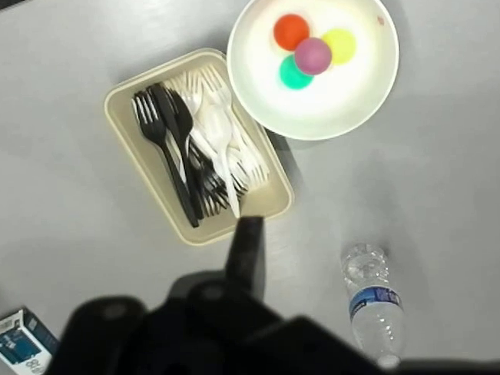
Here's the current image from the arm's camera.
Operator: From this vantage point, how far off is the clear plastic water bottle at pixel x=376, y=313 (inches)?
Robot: 25.8 inches.
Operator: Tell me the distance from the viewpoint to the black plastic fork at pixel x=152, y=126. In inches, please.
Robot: Roughly 25.5 inches from the viewpoint.
